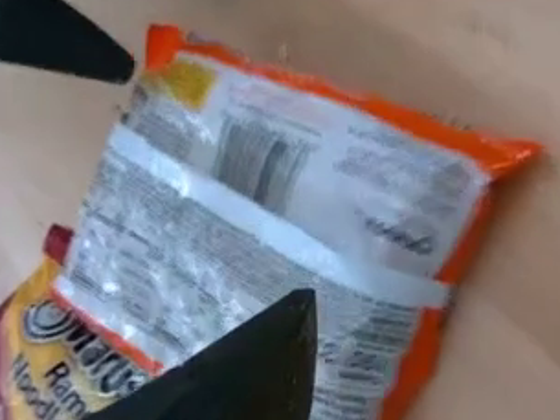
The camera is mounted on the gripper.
Length of the straight line joining pixel (195, 345) and pixel (454, 167)?
[A] 16.8 cm
[B] 9.3 cm
[B]
Depth to pixel (195, 345), please.
[A] 37.9 cm
[B] 18.6 cm
[C] 157.3 cm
[D] 77.2 cm
[B]
What is the direct line distance between pixel (390, 186) and pixel (171, 10)?
[A] 31.3 cm
[B] 14.8 cm
[C] 21.5 cm
[D] 45.5 cm
[B]
Estimate the distance between the camera and pixel (390, 186).
[A] 75.8 cm
[B] 34.6 cm
[C] 7.2 cm
[D] 15.8 cm
[D]
